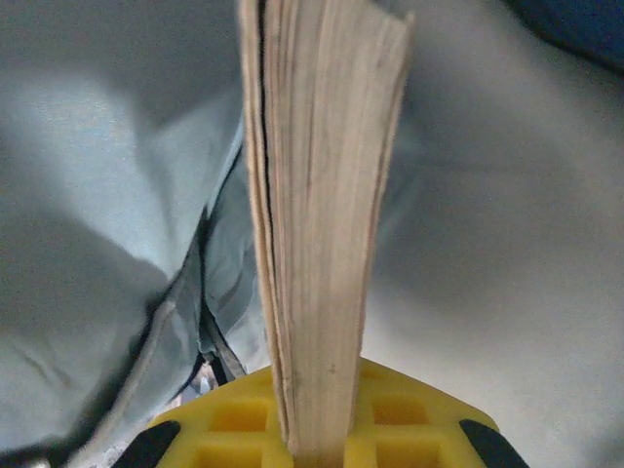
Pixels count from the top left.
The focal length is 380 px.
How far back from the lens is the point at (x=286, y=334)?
54 mm.
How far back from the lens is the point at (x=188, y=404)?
71 mm.
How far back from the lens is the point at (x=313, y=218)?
51 mm.
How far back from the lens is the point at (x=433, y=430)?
61 mm.
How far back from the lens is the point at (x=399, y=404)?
72 mm.
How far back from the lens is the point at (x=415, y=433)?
60 mm.
